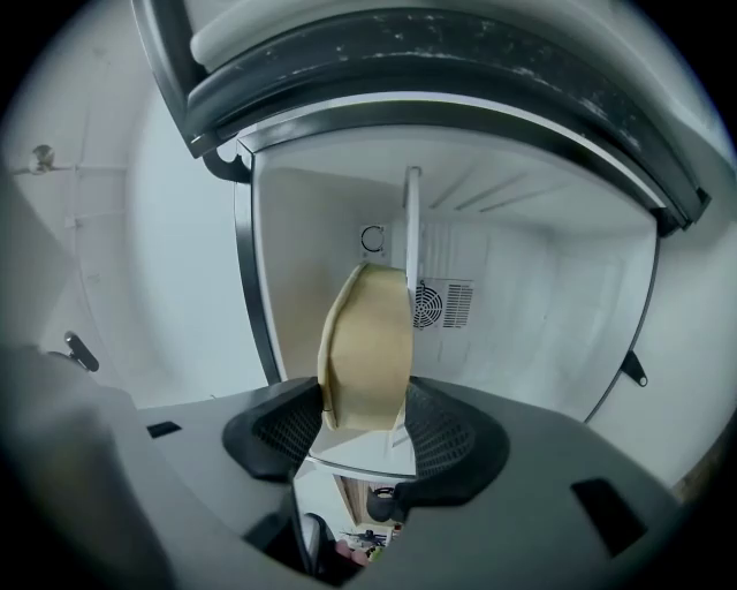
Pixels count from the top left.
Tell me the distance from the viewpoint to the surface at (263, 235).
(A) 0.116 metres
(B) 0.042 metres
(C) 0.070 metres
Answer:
(A) 0.116 metres
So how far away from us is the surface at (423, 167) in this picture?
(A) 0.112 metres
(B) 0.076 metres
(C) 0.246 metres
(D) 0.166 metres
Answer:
(A) 0.112 metres
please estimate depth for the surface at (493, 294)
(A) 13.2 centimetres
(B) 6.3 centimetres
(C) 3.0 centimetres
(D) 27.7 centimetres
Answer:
(D) 27.7 centimetres
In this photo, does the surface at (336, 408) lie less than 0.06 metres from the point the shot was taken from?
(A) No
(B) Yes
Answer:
(A) No
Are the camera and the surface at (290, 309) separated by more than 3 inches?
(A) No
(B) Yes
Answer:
(B) Yes
